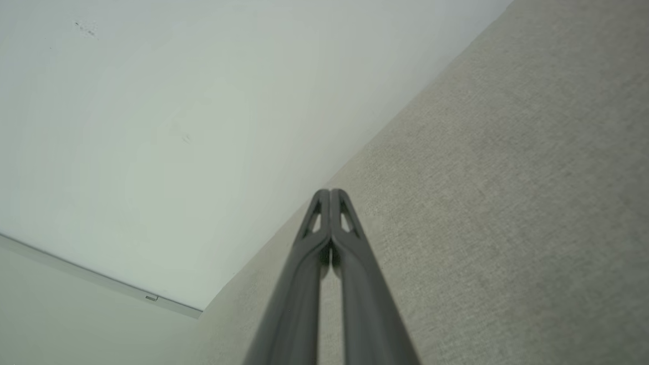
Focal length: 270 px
Is it more than 100 centimeters from the camera to the spot at (x=194, y=197)? Write 1 for yes and 0 for no. 0
Is the spot at (x=628, y=208) in front of the spot at (x=330, y=34), as seen from the camera? Write 1 for yes and 0 for no. 1
Determine whether the spot at (x=534, y=35) is positioned at a distance of less than 16 centimeters from the camera. Write 1 for yes and 0 for no. 0
